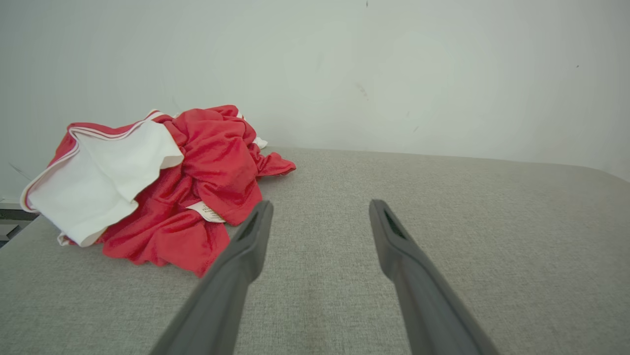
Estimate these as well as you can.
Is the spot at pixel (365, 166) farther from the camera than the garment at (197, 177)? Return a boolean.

true

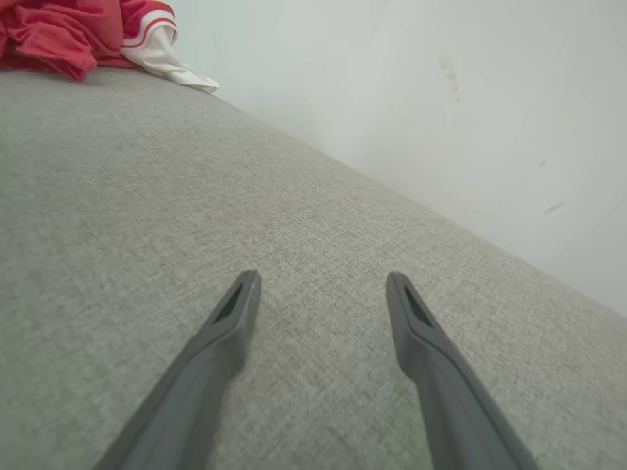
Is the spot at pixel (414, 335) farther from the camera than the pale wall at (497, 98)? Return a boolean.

false

